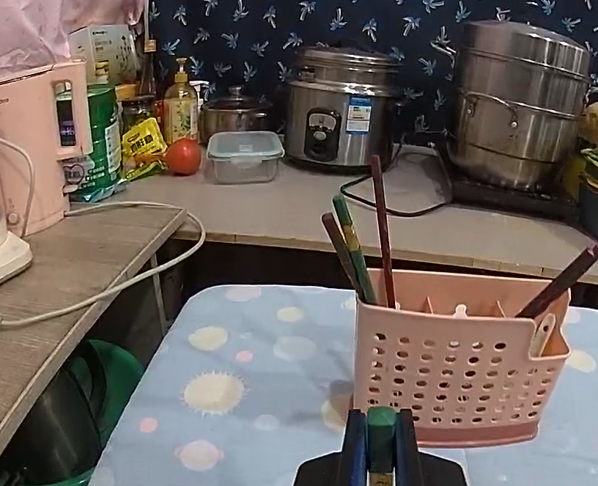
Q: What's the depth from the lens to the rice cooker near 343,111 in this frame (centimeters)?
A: 87.3 cm
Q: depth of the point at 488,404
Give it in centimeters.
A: 34.3 cm
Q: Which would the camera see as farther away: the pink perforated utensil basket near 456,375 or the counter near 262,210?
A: The counter
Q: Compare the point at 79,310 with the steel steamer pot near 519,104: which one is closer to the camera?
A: The point at 79,310
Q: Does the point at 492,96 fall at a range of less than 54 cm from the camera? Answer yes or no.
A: No
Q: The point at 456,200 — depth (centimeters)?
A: 84.1 cm
